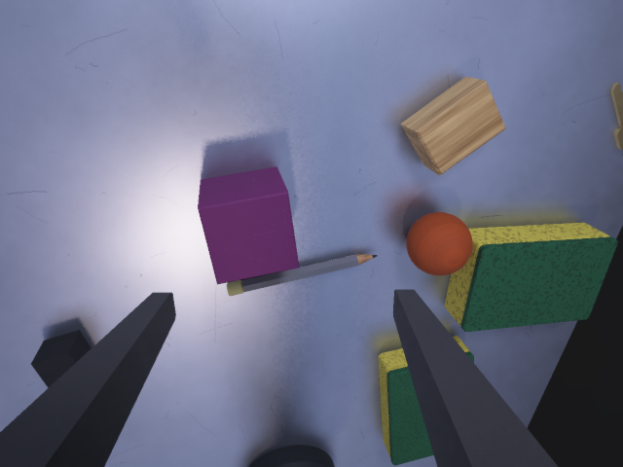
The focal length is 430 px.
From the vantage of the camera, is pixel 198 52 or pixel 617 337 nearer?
pixel 198 52

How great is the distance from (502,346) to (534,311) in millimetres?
73

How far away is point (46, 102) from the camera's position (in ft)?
0.762

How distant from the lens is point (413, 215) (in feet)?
1.015

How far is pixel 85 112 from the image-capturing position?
238 mm

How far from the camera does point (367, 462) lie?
0.421 metres

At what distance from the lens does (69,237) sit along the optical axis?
0.267 m

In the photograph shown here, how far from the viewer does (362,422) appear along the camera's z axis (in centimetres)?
39.4

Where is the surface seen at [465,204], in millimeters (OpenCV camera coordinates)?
(114, -21, 314)

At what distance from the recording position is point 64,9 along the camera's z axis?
0.709 ft

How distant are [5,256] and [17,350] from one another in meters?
0.074

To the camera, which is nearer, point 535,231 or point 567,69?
point 567,69

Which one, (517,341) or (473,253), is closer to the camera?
(473,253)

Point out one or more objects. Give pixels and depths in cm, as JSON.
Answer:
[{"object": "cube", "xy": [247, 225], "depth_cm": 23.4}, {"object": "pencil", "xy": [296, 273], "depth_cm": 30.1}, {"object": "block", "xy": [455, 125], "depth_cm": 25.7}, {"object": "sponge", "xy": [530, 275], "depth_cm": 31.2}, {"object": "ball", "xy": [439, 243], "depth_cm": 27.6}]

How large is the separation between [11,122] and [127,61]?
72 mm

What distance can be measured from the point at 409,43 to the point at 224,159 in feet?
0.434

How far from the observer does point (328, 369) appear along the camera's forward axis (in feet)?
1.172

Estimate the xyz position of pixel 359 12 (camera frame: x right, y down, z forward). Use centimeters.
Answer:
(2.8, -12.7, 24.4)
